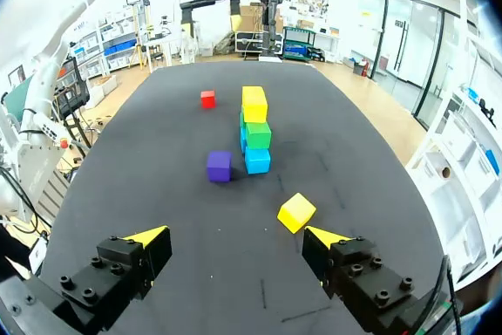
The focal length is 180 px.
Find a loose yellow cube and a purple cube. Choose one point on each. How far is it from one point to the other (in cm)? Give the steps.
Loose yellow cube: at (296, 211), depth ≈ 19.2 cm
Purple cube: at (219, 167), depth ≈ 23.7 cm
Gap in the image plane ≈ 10.2 cm
Depth gap = 23.7 - 19.2 = 4.5 cm
Total distance = √(gap in the image plane² + depth gap²) = √(10.2² + 4.5²) = 11.1 cm
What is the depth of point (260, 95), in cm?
25.3
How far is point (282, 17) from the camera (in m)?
3.129
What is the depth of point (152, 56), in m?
2.503
